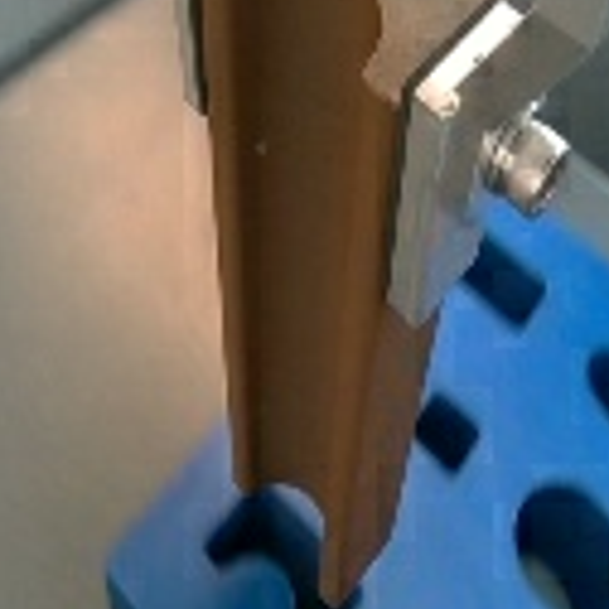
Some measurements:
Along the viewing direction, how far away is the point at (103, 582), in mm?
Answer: 305
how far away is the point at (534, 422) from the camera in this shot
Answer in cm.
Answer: 30.5
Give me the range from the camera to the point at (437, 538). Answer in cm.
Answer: 27.6
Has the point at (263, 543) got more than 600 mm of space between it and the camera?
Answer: No
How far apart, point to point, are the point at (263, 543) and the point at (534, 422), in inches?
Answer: 4.5
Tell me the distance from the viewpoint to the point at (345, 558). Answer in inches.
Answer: 7.9
